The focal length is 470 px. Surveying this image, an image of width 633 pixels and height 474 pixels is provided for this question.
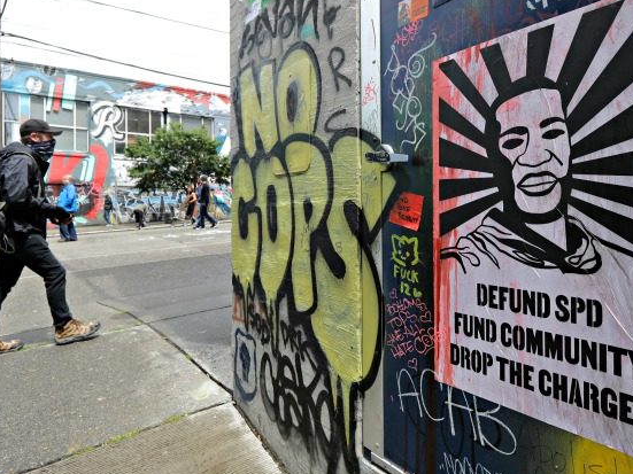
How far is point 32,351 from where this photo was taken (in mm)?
4066

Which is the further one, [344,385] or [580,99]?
[344,385]

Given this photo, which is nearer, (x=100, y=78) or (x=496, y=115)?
(x=496, y=115)

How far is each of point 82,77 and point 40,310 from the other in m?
19.1

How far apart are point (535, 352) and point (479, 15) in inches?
39.2

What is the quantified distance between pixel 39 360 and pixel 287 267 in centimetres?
264

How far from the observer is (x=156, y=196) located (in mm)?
22224

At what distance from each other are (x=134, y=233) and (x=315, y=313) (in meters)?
13.3

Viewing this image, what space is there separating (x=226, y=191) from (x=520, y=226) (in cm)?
2434

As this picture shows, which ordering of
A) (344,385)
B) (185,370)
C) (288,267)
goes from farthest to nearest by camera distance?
(185,370) > (288,267) > (344,385)

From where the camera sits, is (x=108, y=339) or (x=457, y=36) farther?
(x=108, y=339)

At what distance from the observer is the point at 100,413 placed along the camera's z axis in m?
3.07

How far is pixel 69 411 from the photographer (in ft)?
10.1

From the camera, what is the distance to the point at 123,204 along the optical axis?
21.9 meters

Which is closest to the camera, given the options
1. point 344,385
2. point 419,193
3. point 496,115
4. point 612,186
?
point 612,186

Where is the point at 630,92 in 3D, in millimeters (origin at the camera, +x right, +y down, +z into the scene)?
(732, -338, 1073)

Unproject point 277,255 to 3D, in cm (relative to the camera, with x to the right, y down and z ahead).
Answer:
(-21, 10, 259)

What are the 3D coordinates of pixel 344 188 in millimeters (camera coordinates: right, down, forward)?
(118, -206, 1996)

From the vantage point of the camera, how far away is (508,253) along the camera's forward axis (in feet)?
4.40

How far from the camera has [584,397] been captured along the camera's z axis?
1.20 meters

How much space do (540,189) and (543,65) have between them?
0.33m

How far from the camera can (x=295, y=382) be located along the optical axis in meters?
2.48

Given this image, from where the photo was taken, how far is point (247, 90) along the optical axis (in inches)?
112
